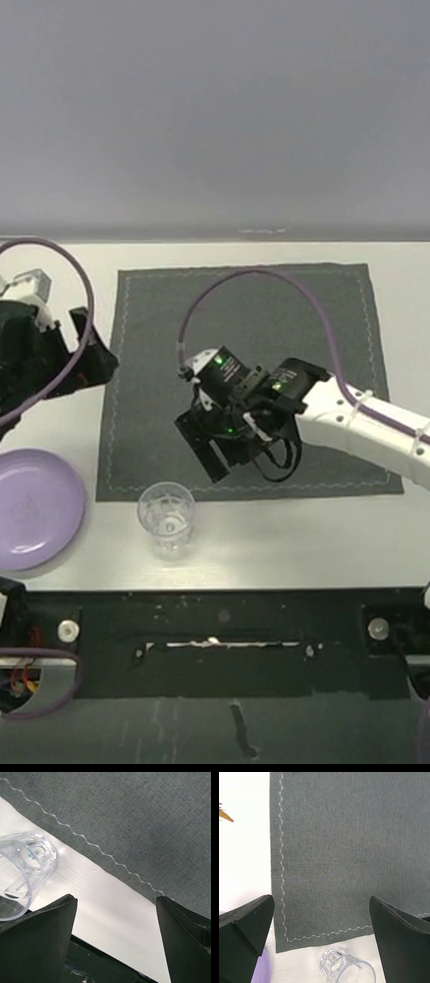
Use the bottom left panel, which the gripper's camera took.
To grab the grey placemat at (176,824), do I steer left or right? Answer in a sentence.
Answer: To reach the grey placemat at (176,824), the hand has to go right.
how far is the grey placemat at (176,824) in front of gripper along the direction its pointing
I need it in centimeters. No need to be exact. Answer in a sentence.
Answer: Looking down the gripper's axis, the fingertips are behind the grey placemat at (176,824) by 10 cm.
